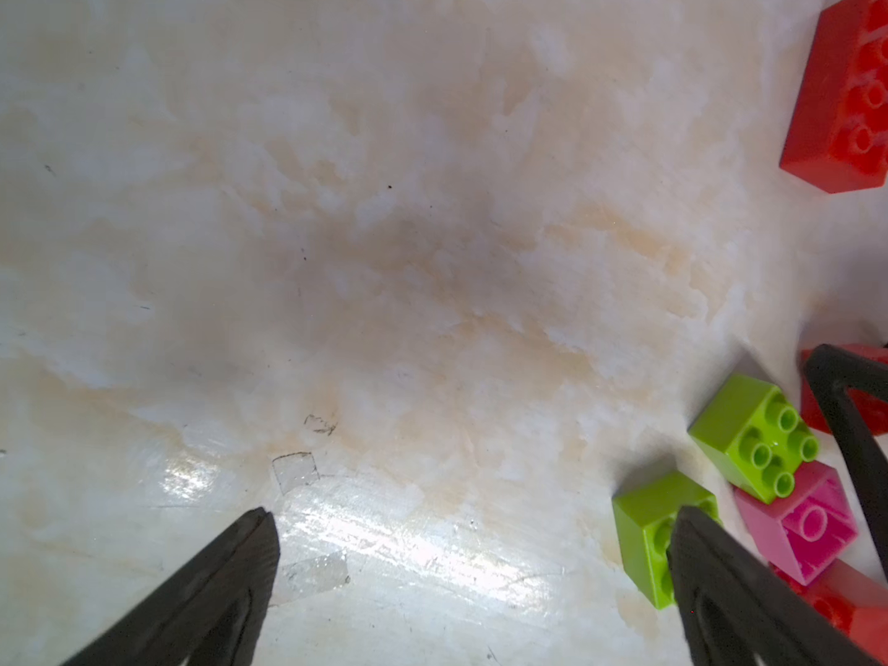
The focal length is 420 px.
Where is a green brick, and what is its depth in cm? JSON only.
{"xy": [645, 510], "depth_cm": 15.2}
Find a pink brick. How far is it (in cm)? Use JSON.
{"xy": [802, 528], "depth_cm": 16.6}
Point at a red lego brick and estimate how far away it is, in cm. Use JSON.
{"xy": [864, 69], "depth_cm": 15.5}
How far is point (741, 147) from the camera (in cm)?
16.4
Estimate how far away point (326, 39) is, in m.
0.124
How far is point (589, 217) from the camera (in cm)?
15.0
